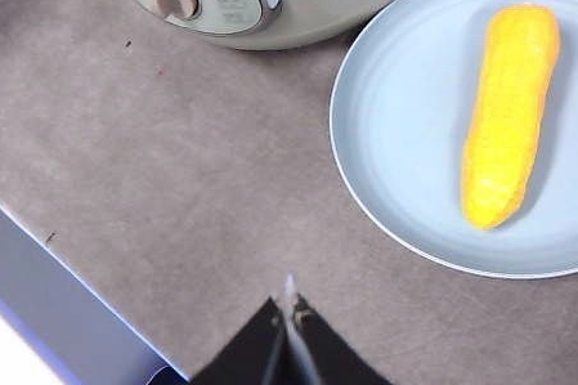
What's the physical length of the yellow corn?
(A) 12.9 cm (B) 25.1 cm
(A) 12.9 cm
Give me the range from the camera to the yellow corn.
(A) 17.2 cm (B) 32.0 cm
(B) 32.0 cm
